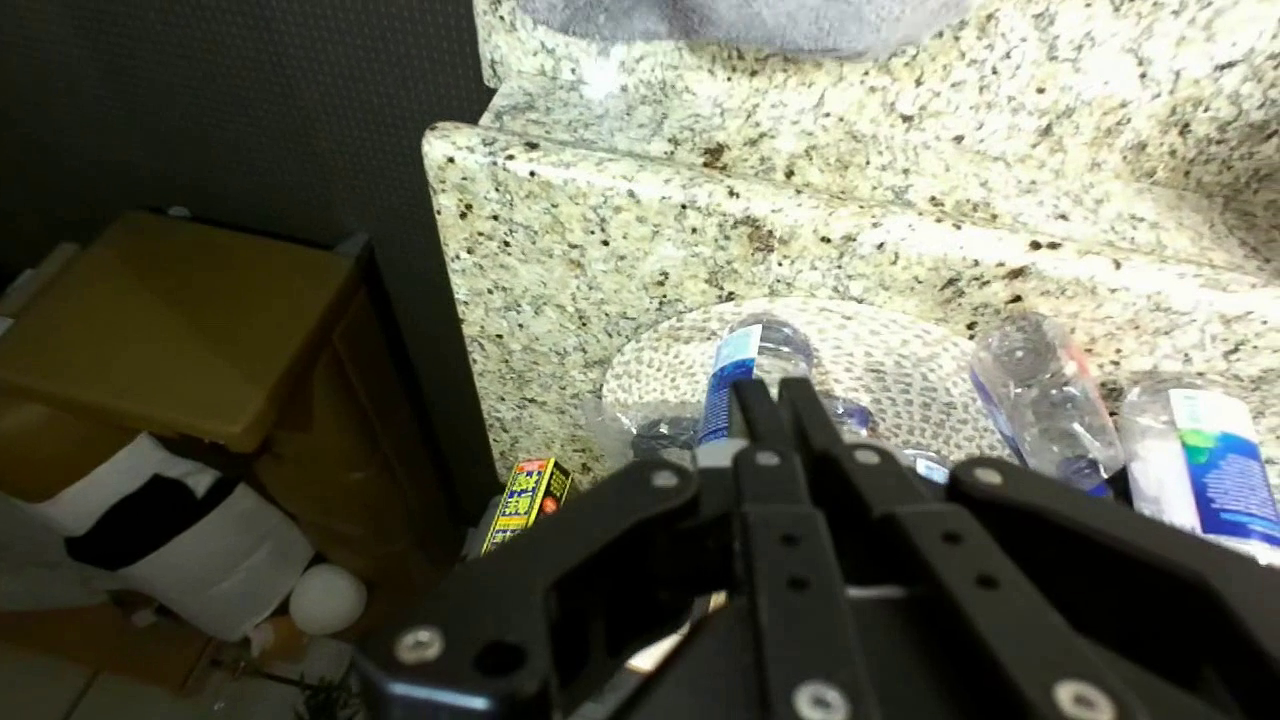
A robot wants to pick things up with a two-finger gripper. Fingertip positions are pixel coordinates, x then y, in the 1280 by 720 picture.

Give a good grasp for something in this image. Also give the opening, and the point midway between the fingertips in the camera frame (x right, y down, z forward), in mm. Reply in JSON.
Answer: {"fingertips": [[990, 427], [1117, 397]], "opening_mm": 80, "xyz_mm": [272, 35, 491]}

